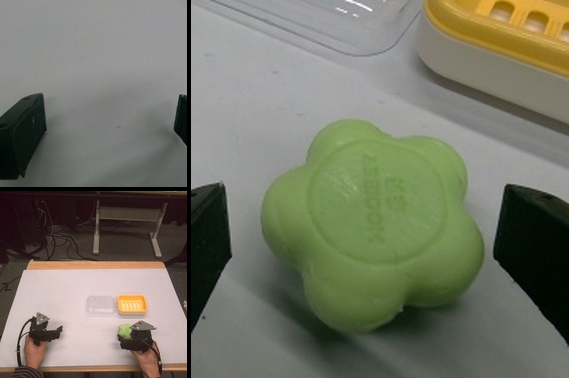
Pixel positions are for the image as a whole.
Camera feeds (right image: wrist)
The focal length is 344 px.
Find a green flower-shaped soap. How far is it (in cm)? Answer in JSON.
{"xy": [374, 227], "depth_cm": 8.9}
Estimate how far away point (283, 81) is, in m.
0.162
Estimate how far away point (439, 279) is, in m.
0.087
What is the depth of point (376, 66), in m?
0.166
